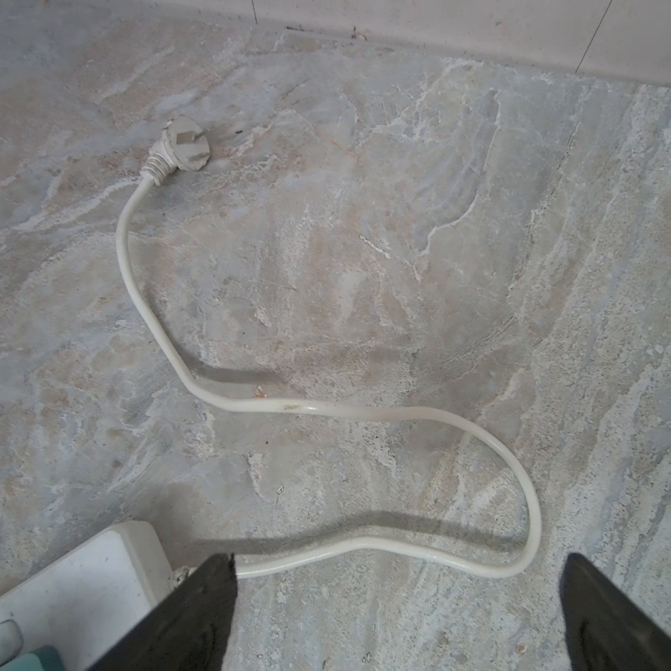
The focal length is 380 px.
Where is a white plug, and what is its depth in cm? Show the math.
Position in the image: (181, 150)
Endpoints: (156, 184), (199, 126)
Apparent span = sqrt((199 - 156)^2 + (184 - 126)^2) = 72 px
Actual span: about 5.4 cm
Distance from the camera = focal length * actual span / apparent span = 380 * 5.4 / 72 = 28.5 cm
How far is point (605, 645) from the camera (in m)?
0.073
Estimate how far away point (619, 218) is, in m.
0.305
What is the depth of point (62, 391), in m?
0.232
